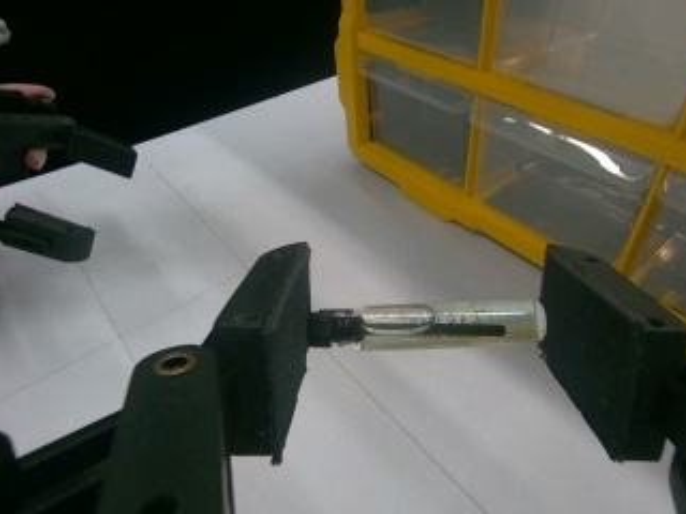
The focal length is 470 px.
### How distant is the small vial seen at (444, 322) from point (592, 386)? Answer in a sentence.
The Euclidean distance from point (592, 386) to the small vial seen at (444, 322) measures 3 centimetres.

### Quick one: depth of point (352, 240)? Tell me briefly.
Point (352, 240) is at a depth of 36 centimetres.

### Please determine how far apart point (63, 193) and point (365, 465) are. Tell me briefly.
The estimated distance from point (365, 465) to point (63, 193) is 36 centimetres.

### Give me the direct distance from point (301, 65) to point (654, 26). Answer in a sentence.
Measured in 3D, the distance from point (301, 65) to point (654, 26) is 122 centimetres.

### Please tell me the depth of the small vial seen at (444, 322) as seen from the camera. Answer in a sentence.
The photo places the small vial seen at (444, 322) at a depth of 8 centimetres.

### In this image, which is closer: point (301, 65) or point (365, 465)? Answer in a sentence.
Of point (365, 465) and point (301, 65), the one nearer the lens is point (365, 465).

### What's the camera depth reading for point (412, 101)? Answer in a sentence.
Seen from the camera, point (412, 101) lies at a depth of 35 centimetres.

